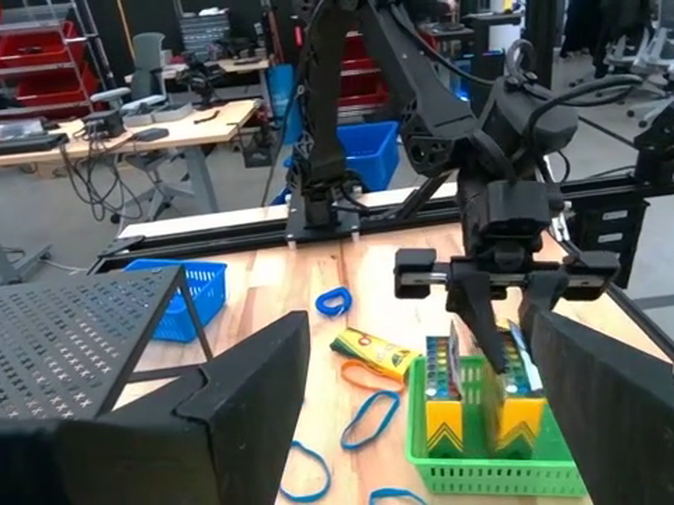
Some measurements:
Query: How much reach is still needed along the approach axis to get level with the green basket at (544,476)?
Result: around 167 millimeters
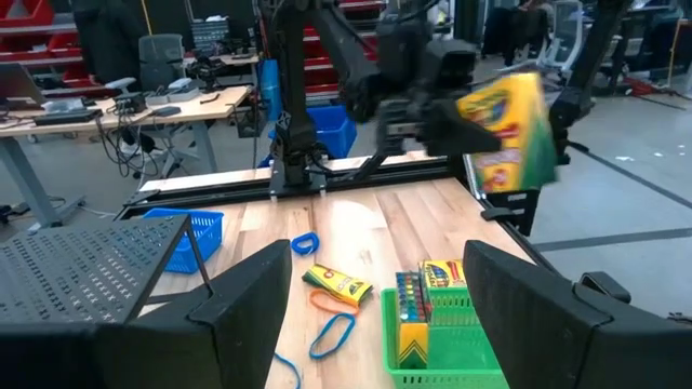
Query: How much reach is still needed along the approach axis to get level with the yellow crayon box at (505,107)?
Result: around 210 millimeters
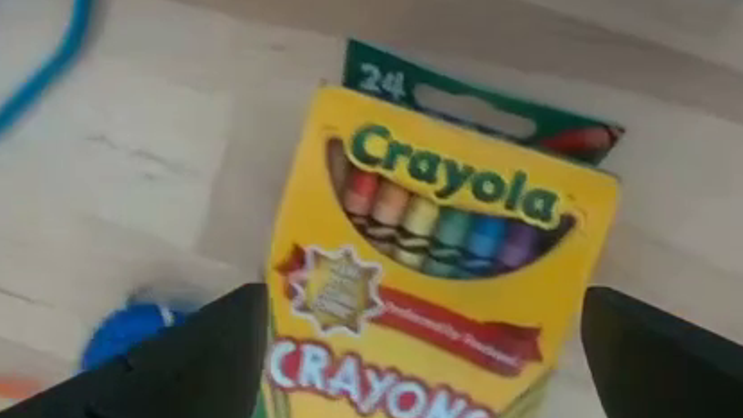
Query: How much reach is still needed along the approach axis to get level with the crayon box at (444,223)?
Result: around 29 millimeters
